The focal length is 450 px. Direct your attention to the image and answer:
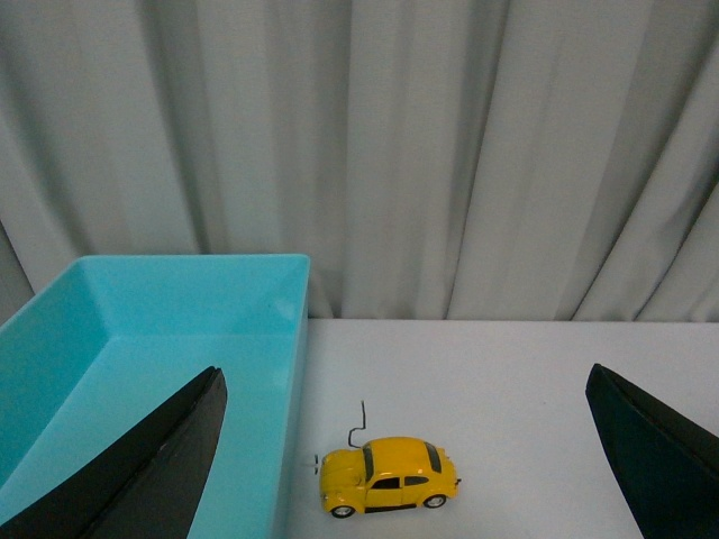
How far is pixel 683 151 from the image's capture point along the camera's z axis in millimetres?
414

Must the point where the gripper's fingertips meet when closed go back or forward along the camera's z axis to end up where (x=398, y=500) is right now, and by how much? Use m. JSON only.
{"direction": "forward", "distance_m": 0.230}

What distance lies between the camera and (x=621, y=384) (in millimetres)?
90

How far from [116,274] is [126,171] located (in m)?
0.109

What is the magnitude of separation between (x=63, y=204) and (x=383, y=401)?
1.273 feet

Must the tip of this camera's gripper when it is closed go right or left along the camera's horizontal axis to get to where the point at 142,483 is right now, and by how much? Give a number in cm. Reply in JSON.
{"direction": "left", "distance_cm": 4.2}

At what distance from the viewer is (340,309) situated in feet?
1.795

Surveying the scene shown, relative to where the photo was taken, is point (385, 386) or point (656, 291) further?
point (656, 291)

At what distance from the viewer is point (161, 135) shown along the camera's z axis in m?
0.406

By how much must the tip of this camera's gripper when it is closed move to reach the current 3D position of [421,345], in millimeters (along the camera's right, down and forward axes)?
(63, 58, 410)

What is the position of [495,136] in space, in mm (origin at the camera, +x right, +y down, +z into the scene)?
(126, -128, 411)

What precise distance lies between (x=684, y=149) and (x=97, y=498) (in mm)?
510

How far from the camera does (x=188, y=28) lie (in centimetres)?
37.9

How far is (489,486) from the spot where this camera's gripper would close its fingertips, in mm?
321

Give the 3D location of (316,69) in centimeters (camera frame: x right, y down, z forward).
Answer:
(-3.8, -18.4, 39.6)

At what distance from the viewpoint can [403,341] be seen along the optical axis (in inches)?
20.35

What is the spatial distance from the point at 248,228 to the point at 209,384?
399 mm

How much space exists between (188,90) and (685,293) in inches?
22.98

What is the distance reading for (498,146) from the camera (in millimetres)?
416

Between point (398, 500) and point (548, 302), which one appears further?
point (548, 302)

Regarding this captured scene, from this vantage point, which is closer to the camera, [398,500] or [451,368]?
[398,500]

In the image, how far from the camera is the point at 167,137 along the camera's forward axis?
1.342 ft

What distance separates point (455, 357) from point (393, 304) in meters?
0.097

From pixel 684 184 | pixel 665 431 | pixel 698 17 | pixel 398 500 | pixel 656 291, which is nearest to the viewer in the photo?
pixel 665 431

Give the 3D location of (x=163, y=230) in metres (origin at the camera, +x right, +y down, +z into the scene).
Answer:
(-0.205, -0.047, 0.468)

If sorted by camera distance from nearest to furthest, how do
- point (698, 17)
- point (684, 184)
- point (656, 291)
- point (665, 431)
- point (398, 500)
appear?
1. point (665, 431)
2. point (398, 500)
3. point (698, 17)
4. point (684, 184)
5. point (656, 291)

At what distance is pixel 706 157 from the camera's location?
423 millimetres
